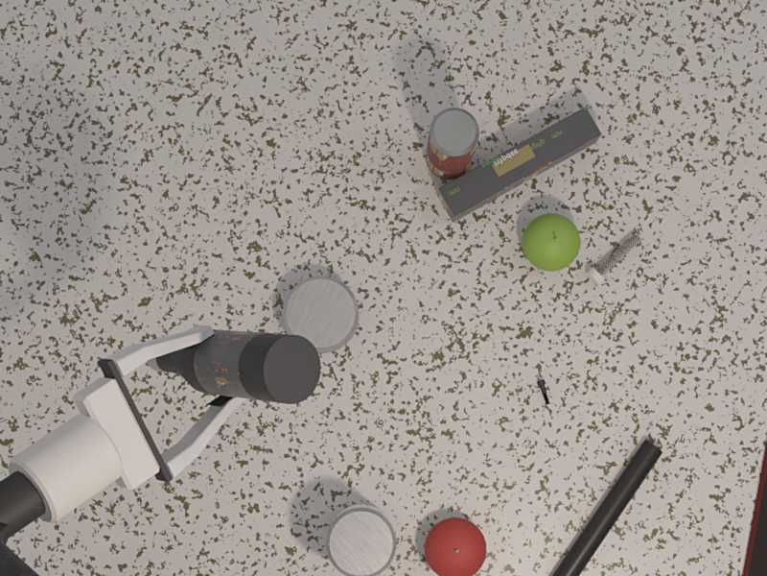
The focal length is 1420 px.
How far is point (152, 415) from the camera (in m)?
1.601
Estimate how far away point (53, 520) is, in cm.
119.3
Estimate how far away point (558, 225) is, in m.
1.572
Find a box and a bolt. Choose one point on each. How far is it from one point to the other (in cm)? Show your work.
Box: at (519, 164), depth ≈ 159.4 cm
Bolt: at (613, 260), depth ≈ 161.0 cm
Gap in the image plane ≈ 15.2 cm
Depth gap = 161.0 - 159.4 = 1.6 cm
Straight-line distance = √(gap in the image plane² + depth gap²) = √(15.2² + 1.6²) = 15.3 cm
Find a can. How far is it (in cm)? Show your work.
Pixel: (360, 541)
Edges: (326, 540), (395, 540)
Apparent size = 395 - 326 = 69 px
Physical size ≈ 7.2 cm
Depth = focal length · physical size / apparent size = 1420 · 7.2 / 69 = 148.2 cm
